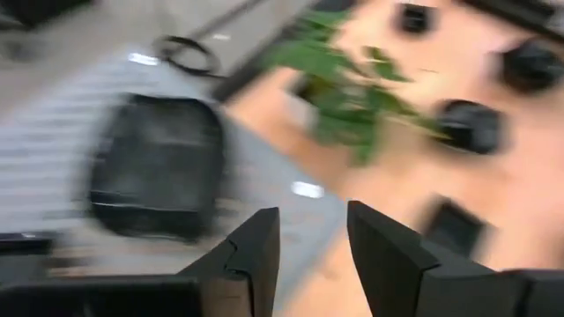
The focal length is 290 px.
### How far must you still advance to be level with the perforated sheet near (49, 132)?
9.6cm.

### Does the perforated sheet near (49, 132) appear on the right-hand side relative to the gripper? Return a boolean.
False

